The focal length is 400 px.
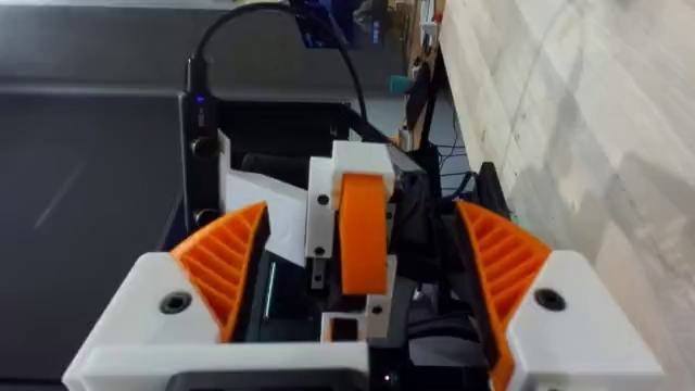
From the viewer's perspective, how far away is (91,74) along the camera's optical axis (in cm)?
277.8

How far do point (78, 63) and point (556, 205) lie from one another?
3363 mm

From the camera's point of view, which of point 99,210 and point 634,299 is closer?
point 634,299

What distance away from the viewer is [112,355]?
0.458 ft

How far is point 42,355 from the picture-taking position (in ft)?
7.33

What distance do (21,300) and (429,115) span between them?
2608mm

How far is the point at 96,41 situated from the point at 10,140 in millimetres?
917

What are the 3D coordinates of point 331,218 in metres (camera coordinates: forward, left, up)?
(0.283, 0.015, -0.021)

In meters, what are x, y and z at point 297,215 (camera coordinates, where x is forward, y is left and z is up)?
(0.314, 0.044, -0.020)

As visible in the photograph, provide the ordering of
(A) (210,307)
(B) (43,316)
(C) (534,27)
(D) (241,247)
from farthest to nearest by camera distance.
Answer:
(B) (43,316) > (C) (534,27) > (D) (241,247) > (A) (210,307)

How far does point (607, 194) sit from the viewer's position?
0.25 meters

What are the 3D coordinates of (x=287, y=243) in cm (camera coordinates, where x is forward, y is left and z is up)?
(32.4, 5.3, -4.4)

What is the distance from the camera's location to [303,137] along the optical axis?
3.03m

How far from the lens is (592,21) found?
0.27m

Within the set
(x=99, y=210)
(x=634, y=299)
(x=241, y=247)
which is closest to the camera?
(x=241, y=247)

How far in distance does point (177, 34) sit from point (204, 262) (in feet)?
10.28

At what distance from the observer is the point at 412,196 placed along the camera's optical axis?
386 millimetres

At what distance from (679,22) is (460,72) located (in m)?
0.42

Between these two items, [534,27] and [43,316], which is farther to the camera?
[43,316]

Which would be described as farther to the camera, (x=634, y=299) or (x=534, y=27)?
(x=534, y=27)

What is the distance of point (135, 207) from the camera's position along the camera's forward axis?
2.61 m

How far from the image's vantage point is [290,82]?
2.90m

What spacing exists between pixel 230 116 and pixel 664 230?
3.11 metres
